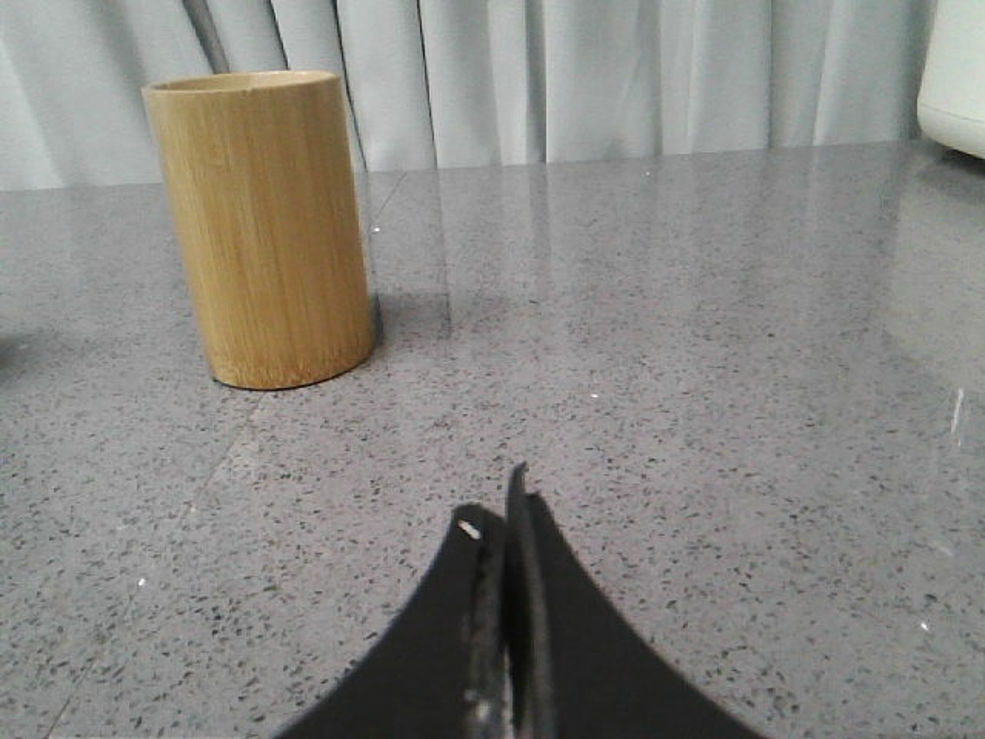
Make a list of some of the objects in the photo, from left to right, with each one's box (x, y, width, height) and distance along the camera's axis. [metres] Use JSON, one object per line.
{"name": "wooden cup", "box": [143, 71, 231, 319], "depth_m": 0.304}
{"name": "white round object", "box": [917, 0, 68, 159], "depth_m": 0.596}

